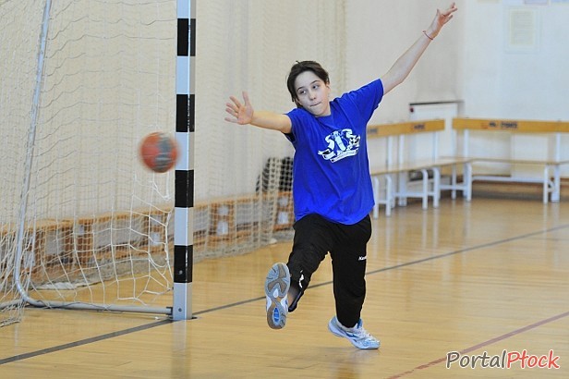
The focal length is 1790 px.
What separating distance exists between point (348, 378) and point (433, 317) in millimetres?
2593

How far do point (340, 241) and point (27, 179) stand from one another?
9.75 feet

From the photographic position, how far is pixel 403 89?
21.6 metres

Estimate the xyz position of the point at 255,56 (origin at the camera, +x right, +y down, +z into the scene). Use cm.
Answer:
(-25, -113, 1524)

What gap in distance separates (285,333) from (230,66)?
19.1 feet

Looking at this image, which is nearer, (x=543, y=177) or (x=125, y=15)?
(x=125, y=15)

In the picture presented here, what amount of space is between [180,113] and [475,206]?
39.8 feet

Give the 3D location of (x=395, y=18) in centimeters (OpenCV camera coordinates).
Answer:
(130, -201, 2099)

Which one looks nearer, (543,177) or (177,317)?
(177,317)

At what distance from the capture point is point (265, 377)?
296 inches

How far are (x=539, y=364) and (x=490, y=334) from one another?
121 cm

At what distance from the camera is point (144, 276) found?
40.9 ft

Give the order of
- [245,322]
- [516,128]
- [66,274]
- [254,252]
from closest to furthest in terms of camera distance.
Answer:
[245,322] < [66,274] < [254,252] < [516,128]

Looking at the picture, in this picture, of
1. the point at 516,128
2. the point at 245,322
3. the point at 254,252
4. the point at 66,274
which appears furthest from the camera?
the point at 516,128

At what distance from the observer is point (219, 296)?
11.3 m

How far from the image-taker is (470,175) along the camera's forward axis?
22.8 m

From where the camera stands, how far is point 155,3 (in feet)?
42.2

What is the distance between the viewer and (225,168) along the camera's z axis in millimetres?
14854

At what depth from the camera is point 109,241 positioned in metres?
12.7

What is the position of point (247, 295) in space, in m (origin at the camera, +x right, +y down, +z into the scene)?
(-0.24, 0.67, 11.37)

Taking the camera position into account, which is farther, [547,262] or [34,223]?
[547,262]

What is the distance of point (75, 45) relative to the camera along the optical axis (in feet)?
40.5

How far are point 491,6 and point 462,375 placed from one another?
53.9ft
